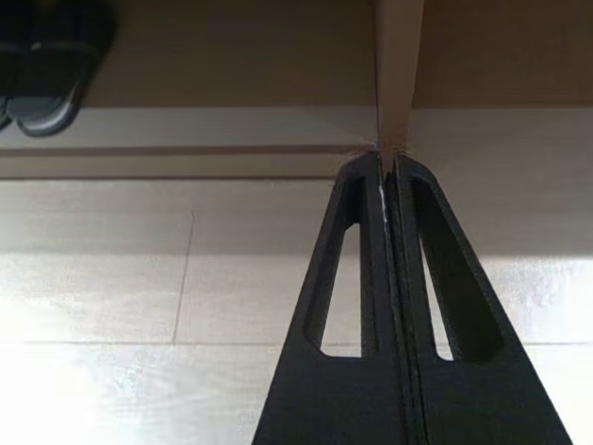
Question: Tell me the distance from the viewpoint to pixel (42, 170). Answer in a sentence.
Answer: Pixel (42, 170) has a depth from the camera of 914 millimetres.

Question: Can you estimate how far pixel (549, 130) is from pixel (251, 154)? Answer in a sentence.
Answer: The distance separating pixel (251, 154) and pixel (549, 130) is roughly 454 millimetres.

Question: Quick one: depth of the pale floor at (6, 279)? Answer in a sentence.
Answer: The distance between the lens and the pale floor at (6, 279) is 852 millimetres.

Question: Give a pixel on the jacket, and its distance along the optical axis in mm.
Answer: I can't spot any jacket.

